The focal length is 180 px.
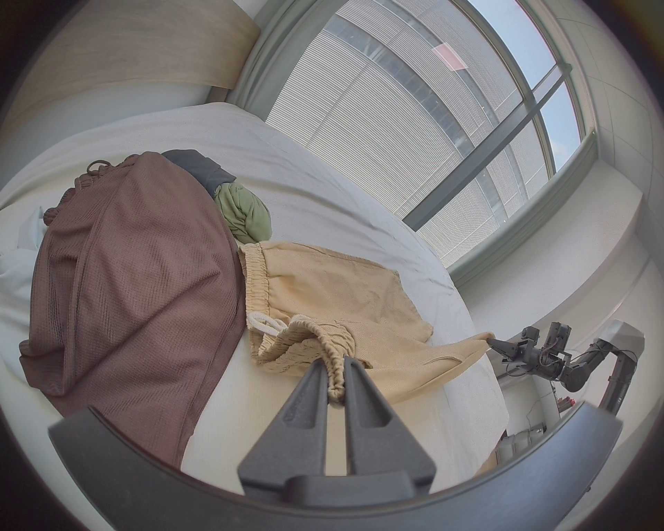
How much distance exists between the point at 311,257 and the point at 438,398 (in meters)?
0.438

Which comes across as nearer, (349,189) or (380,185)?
(349,189)

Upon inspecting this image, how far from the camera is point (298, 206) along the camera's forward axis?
0.446 metres

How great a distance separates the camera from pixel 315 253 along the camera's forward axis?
1.119ft

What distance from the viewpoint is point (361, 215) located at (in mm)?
701

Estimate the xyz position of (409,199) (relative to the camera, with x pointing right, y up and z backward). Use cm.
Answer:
(64.8, 55.1, -137.0)

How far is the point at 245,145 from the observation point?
488 millimetres

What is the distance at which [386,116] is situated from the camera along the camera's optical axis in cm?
92.9

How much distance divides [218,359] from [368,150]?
1.351 m

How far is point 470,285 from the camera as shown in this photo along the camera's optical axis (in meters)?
1.702

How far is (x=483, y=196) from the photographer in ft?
3.976

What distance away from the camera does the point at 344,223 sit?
21.86 inches

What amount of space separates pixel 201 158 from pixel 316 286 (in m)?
0.306

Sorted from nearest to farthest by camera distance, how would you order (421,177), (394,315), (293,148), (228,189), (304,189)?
(228,189), (394,315), (304,189), (293,148), (421,177)

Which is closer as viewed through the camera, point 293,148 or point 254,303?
point 254,303

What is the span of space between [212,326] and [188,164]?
0.848ft

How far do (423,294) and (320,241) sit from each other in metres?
0.456

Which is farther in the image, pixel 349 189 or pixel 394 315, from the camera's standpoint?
pixel 349 189

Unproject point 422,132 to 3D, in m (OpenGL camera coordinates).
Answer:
(0.632, 0.933, -0.991)

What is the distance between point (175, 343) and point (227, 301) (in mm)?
74

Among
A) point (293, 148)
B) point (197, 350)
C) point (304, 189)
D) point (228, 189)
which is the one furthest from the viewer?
point (293, 148)

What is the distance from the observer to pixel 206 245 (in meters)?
0.189

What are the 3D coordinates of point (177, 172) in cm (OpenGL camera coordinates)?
(-22.4, 13.6, -19.1)
